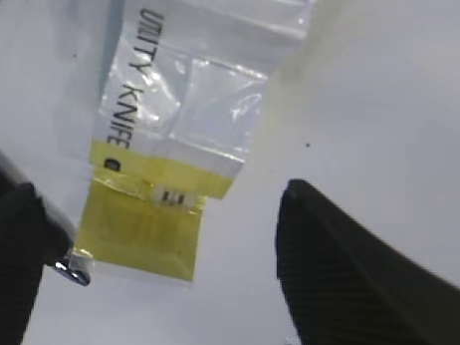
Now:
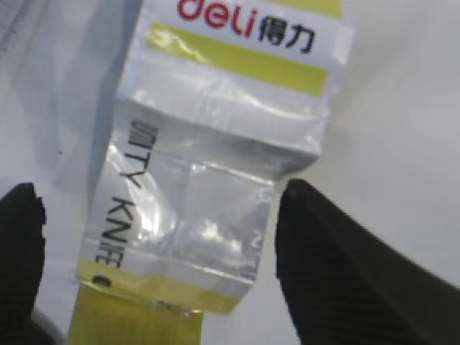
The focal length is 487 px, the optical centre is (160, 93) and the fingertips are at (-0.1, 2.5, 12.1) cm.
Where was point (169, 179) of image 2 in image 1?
[173, 71]
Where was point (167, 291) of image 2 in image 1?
[170, 176]
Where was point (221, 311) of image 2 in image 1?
[217, 194]
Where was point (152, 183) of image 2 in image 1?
[158, 74]
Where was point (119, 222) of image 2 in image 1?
[129, 106]
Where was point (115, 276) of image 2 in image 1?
[125, 158]
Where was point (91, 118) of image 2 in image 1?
[102, 22]
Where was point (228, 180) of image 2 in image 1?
[226, 72]
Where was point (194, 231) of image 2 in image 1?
[195, 116]
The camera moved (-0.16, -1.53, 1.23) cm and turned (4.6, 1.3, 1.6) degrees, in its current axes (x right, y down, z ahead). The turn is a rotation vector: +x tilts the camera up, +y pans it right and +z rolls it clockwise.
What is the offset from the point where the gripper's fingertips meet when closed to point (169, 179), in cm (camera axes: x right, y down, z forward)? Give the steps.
Match in image 1: (173, 71)
Lens distortion: small
Without the rotation = (173, 71) rotated by (-4.6, -1.3, -1.6) degrees = (162, 110)
Shift in y = 110 - 179 = -69 px
Pixels from centre = 110 - 93 = 17 px
Depth = (focal length · move down - pixels from centre · move ahead) / shift = (487 · (-1.53) - 17 · 1.23) / (-69) = (-745.11 - 20.91) / (-69) = -766.02 / (-69) = 11.1 cm
Right of the camera = (x - centre x) · depth / focal length = (169 - 160) · 11.1 / 487 = 0.2 cm
Down from the camera = (y - centre y) · depth / focal length = (179 - 93) · 11.1 / 487 = 2.0 cm
Offset = (right, down, depth) - fingertips = (0.2, 2.0, 11.1) - (-0.1, 2.5, 12.1) = (0.3, -0.5, -1.0) cm
Would the fingertips close on that exact spot? yes
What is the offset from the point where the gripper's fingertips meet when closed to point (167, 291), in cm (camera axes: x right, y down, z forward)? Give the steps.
Match in image 1: (170, 176)
Lens distortion: small
Without the rotation = (170, 176) rotated by (-4.6, -1.3, -1.6) degrees = (162, 217)
Shift in y = 217 - 291 = -74 px
Pixels from centre = 217 - 93 = 124 px
Depth = (focal length · move down - pixels from centre · move ahead) / shift = (487 · (-1.53) - 124 · 1.23) / (-74) = (-745.11 - 152.52) / (-74) = -897.63 / (-74) = 12.1 cm
Right of the camera = (x - centre x) · depth / focal length = (167 - 160) · 12.1 / 487 = 0.2 cm
Down from the camera = (y - centre y) · depth / focal length = (291 - 93) · 12.1 / 487 = 4.9 cm
Offset = (right, down, depth) - fingertips = (0.2, 4.9, 12.1) - (-0.1, 2.5, 12.1) = (0.3, 2.4, 0.0) cm
Would the fingertips close on that exact spot? no
